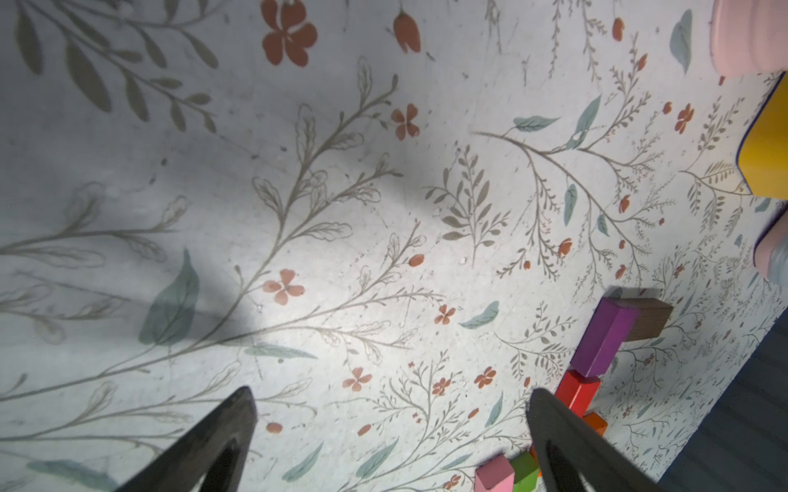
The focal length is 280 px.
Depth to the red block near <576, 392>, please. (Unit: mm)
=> 218
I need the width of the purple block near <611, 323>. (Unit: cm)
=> 2.9
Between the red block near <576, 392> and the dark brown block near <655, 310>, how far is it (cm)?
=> 8.9
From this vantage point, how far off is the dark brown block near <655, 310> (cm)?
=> 22.1
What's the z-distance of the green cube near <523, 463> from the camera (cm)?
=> 24.0
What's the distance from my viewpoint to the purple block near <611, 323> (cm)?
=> 20.1
